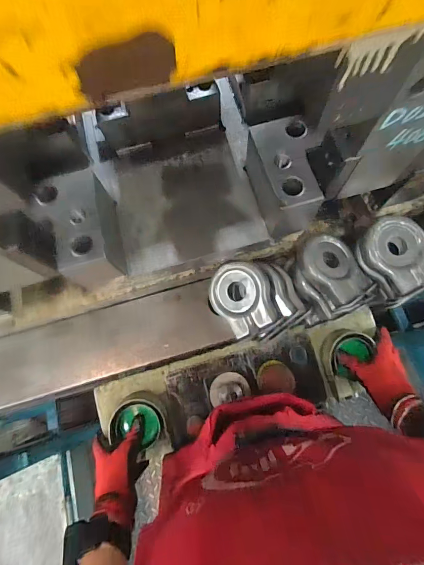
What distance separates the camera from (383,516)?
233 mm

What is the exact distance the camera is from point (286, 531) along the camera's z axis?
239 mm

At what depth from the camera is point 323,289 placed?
0.545m

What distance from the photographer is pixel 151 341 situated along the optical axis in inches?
24.31

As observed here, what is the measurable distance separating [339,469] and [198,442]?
255mm

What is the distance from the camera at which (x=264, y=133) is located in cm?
42.8

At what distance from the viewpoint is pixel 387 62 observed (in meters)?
0.206

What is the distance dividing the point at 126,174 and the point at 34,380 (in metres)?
0.383

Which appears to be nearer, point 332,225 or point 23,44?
point 23,44

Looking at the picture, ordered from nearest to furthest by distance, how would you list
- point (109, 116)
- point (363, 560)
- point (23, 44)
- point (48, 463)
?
point (23, 44) → point (363, 560) → point (109, 116) → point (48, 463)

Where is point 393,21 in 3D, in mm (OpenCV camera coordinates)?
(76, -109, 125)

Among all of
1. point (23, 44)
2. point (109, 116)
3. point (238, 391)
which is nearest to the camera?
point (23, 44)

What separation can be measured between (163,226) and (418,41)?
0.388m

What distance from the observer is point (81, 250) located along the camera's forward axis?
402 millimetres

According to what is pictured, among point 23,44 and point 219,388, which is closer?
point 23,44

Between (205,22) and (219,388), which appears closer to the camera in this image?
(205,22)

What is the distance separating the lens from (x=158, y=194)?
526 millimetres

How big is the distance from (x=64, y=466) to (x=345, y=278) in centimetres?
85.8

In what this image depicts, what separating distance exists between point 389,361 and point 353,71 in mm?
462

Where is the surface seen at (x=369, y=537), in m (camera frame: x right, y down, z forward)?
(0.091, 0.144, 0.223)

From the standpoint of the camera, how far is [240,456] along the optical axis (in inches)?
13.53

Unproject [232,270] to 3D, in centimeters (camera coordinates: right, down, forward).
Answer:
(3.3, -2.6, 55.2)

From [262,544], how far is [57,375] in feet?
1.528
